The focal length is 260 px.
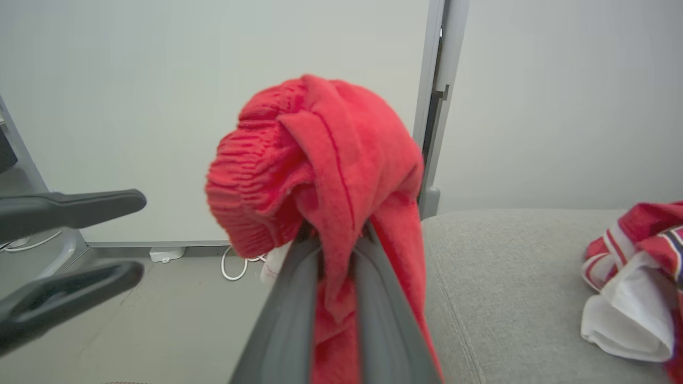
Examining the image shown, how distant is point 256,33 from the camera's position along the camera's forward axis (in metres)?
0.513

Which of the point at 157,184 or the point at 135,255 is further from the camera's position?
the point at 135,255

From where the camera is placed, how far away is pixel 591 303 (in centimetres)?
23.0

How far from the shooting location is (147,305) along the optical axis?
658mm

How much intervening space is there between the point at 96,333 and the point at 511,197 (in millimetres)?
1111

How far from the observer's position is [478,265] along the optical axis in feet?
1.001

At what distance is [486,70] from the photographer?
21.86 inches

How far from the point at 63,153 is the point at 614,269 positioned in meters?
1.031

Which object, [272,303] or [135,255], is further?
[135,255]

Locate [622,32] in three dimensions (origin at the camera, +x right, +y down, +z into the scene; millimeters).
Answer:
(602, -338, 512)

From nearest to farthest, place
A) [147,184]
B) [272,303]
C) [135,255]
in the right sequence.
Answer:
[272,303] → [147,184] → [135,255]

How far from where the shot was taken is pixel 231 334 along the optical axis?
595mm

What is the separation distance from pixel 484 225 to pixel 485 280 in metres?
0.108

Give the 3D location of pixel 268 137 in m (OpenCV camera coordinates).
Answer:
(-0.021, -0.015, 0.074)

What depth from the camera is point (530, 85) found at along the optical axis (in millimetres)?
569

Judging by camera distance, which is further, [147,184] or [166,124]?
[147,184]

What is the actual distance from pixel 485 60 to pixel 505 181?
319mm

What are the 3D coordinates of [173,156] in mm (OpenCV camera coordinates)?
(-410, -85, 631)

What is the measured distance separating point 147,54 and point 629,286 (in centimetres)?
78.8

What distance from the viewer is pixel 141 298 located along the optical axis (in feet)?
2.216

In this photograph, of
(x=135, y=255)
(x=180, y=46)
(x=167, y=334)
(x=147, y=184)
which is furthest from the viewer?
(x=135, y=255)

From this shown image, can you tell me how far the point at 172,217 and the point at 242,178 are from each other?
2.589 feet

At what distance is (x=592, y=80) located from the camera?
56.1 cm
